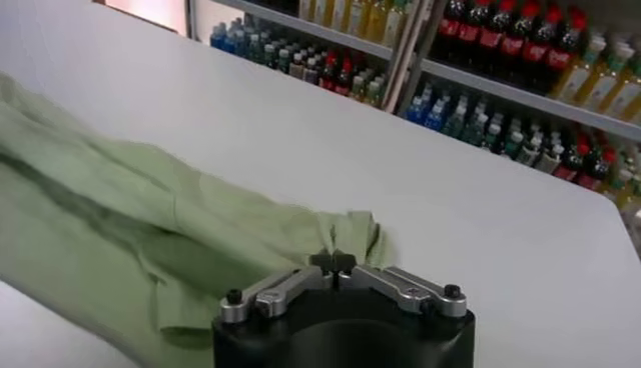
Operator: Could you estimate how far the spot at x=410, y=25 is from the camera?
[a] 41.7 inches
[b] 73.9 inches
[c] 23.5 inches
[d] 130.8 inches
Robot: a
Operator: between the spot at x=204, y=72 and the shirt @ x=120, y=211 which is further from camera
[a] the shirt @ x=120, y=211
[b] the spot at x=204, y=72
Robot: b
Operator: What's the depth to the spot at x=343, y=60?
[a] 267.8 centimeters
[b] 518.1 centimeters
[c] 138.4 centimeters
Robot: c
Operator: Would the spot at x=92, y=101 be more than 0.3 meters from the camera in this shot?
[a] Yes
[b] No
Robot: a
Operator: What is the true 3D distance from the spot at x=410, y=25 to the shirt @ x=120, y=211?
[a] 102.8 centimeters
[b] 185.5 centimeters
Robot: a
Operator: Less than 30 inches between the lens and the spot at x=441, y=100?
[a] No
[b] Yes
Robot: a
